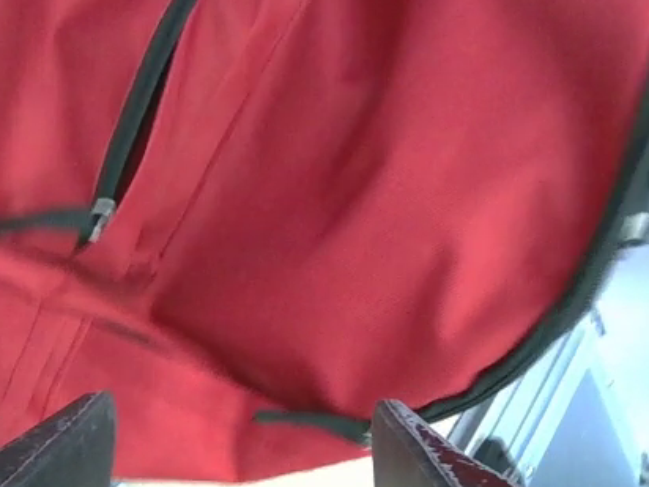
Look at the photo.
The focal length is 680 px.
(1) How much distance separates the camera from the spot at pixel (74, 356) in centimetres?
Solution: 25.6cm.
(2) Please tell me the depth of the spot at pixel (222, 106) as seen from the camera. (in centimetres)
Solution: 27.7cm.
(3) So is the spot at pixel (337, 95) further from the camera than 10cm, would you say? (yes/no)
Solution: Yes.
(4) the spot at pixel (593, 438) further than 100cm from cam
(yes/no)
Solution: No.
(5) Distance of the spot at pixel (114, 219) from the lens in centimetres?
Solution: 26.2cm.
(6) Along the viewing direction, how far away is the spot at pixel (457, 76) in centimetres?
Solution: 23.7cm.
(7) How distant is the spot at pixel (457, 76) from the spot at pixel (222, 106) in centimetres?
Solution: 9.4cm.
